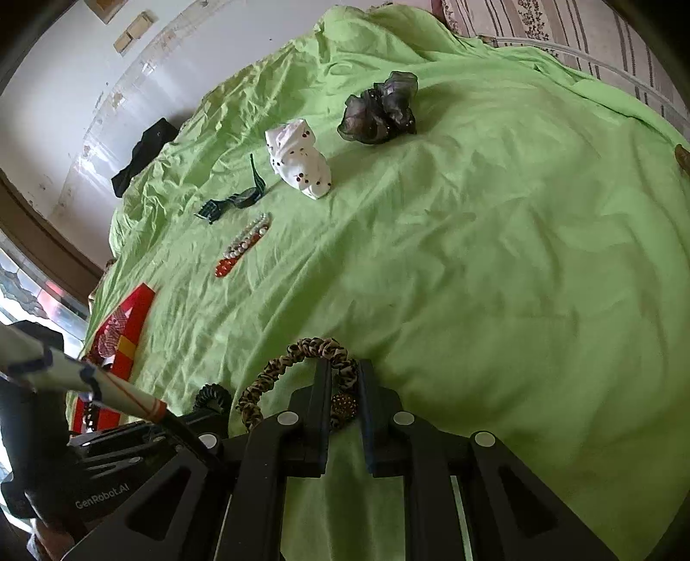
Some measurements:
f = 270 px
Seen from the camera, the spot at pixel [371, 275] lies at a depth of 15 cm.
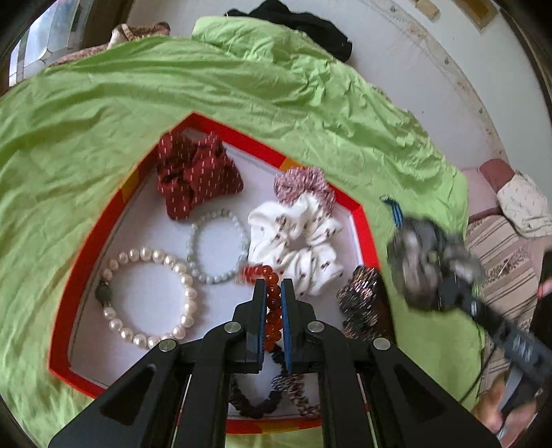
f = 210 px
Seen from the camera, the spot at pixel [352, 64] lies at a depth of 57 cm.
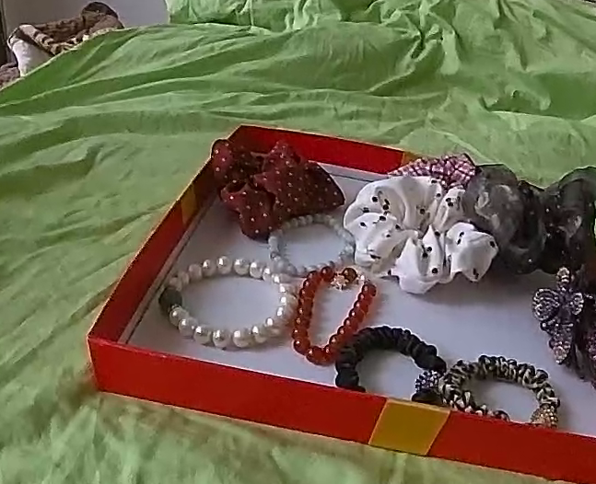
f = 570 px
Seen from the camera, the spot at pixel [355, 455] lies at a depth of 21 cm.
